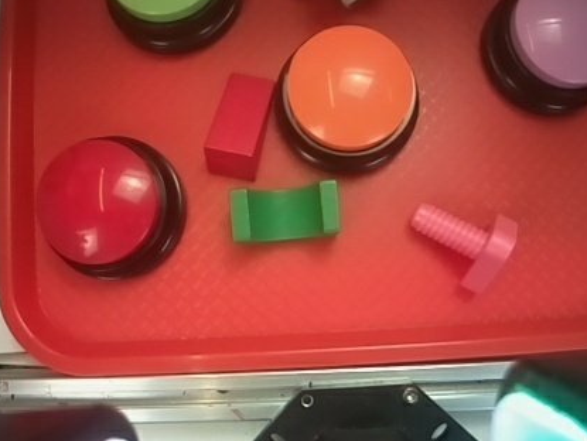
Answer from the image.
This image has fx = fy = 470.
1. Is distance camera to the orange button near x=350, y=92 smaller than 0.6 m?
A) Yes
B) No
A
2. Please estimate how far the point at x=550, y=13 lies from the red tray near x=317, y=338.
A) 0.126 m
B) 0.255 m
B
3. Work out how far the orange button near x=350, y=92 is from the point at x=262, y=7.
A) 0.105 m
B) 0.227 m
A
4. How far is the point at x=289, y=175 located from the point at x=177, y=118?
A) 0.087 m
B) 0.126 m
A
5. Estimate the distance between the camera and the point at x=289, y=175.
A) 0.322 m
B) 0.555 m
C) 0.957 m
A
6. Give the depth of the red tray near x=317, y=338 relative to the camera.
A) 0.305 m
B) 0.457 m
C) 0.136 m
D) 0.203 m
A
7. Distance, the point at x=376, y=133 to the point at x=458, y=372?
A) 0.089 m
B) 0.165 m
B
